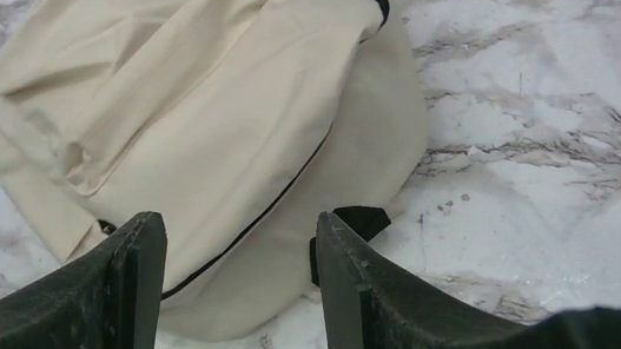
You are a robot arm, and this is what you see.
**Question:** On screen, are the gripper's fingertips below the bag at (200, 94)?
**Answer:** yes

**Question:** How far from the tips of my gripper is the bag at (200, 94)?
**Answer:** 24.4 cm

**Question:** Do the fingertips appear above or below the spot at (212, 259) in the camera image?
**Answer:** above

